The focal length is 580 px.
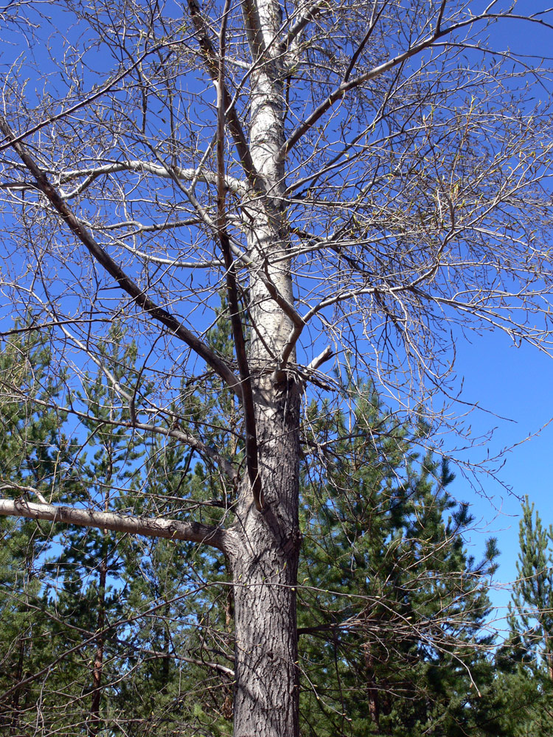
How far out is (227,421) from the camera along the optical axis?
405cm

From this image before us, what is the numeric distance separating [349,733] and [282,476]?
419cm

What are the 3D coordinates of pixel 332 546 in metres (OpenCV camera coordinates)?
(0.60, 1.90, 6.23)

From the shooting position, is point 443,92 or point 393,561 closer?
point 443,92

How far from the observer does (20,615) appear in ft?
25.3

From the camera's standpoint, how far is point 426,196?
2.57 m

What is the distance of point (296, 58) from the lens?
3609 millimetres

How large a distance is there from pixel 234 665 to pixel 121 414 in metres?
2.00

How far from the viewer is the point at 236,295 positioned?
8.11ft

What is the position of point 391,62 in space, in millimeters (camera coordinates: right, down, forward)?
(605, -1605, 3059)

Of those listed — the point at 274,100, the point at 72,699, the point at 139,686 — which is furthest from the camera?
the point at 139,686

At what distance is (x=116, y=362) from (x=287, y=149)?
181 cm

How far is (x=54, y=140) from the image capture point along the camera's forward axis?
9.91ft

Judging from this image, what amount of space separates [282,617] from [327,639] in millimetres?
706

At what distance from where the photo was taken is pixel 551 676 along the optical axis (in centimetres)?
798

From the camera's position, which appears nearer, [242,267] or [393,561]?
[242,267]

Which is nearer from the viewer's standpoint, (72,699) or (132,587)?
(72,699)

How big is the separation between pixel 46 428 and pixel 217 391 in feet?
18.9

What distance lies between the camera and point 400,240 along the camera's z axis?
2.61 metres

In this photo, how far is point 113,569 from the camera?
895cm

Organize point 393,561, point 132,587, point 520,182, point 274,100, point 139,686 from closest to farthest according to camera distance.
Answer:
1. point 520,182
2. point 274,100
3. point 393,561
4. point 139,686
5. point 132,587

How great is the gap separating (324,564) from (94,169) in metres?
5.18

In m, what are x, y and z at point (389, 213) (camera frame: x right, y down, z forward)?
(0.48, -0.66, 2.46)
